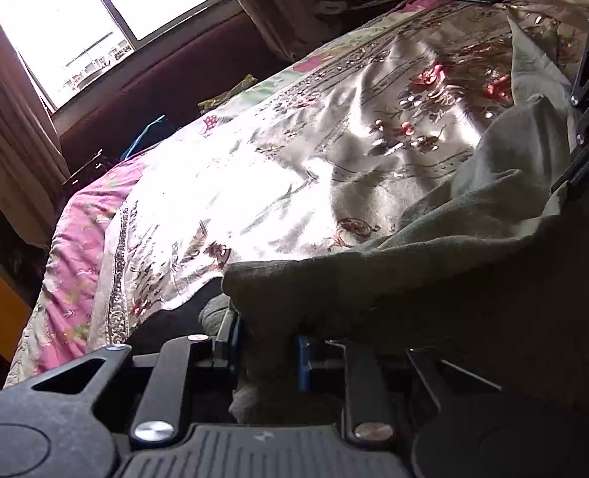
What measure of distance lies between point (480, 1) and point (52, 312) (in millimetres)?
1338

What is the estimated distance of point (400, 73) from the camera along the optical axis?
0.633 metres

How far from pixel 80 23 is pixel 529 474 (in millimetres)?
2647

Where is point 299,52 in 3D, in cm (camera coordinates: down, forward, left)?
(-105.7, 194.2, -4.2)

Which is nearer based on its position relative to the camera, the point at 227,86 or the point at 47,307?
the point at 47,307

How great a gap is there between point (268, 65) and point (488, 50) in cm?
169.7

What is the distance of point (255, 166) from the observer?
59.4cm

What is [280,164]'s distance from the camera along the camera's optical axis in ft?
1.814

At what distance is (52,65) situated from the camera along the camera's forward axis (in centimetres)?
183.0

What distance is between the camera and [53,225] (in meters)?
1.749

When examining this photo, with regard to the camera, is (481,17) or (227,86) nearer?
(481,17)

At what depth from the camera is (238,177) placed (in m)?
0.592

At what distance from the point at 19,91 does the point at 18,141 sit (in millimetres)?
298

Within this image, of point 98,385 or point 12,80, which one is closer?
point 98,385

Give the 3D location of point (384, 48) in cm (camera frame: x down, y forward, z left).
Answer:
(-45.5, 80.3, -22.5)

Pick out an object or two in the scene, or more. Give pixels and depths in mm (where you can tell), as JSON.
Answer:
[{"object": "window", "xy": [94, 5]}, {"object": "satin bedspread", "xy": [239, 196], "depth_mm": 532}]

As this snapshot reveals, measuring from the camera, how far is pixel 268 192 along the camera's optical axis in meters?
0.495

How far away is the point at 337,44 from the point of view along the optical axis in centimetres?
113.4
